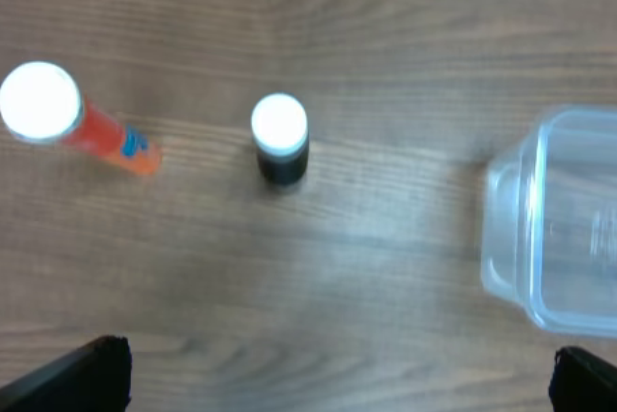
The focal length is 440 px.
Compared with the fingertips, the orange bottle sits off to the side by 13.2cm left.
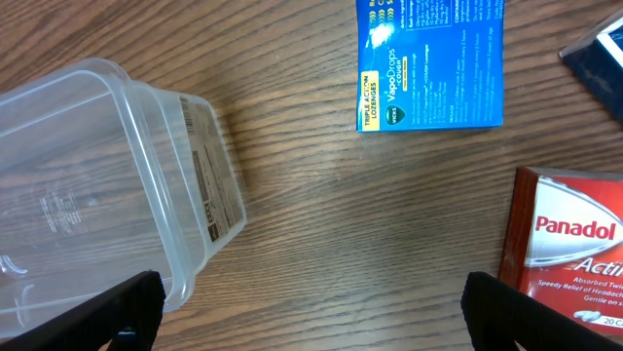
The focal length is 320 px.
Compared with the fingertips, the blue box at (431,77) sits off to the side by 6.8cm right.
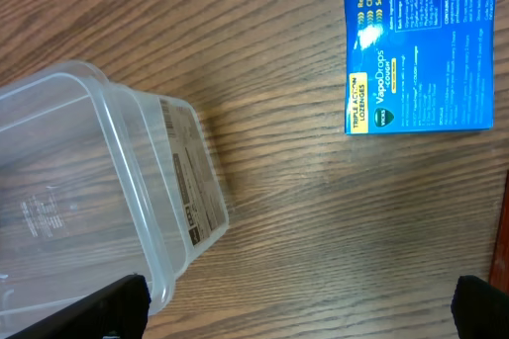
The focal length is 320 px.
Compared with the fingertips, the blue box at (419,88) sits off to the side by 6.8cm right.
